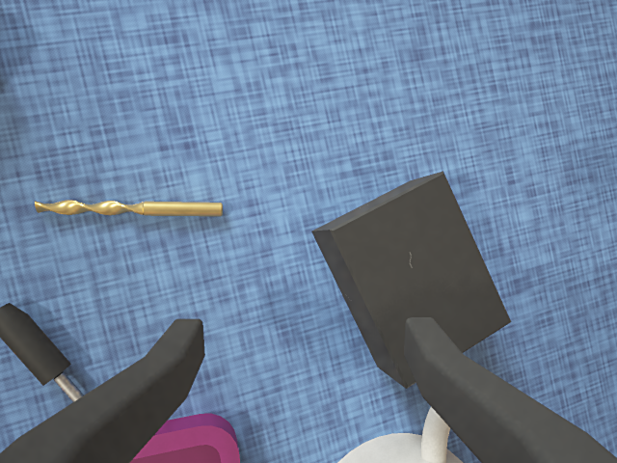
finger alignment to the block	Right: 4.1 centimeters, then up: 1.3 centimeters.
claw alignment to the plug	Left: 9.5 centimeters, then down: 1.0 centimeters.
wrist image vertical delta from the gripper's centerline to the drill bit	Up: 3.5 centimeters.
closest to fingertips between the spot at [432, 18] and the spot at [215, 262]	The spot at [215, 262].
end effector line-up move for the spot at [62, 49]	Left: 9.3 centimeters, then up: 9.5 centimeters.
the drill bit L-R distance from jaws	Left: 6.5 centimeters.
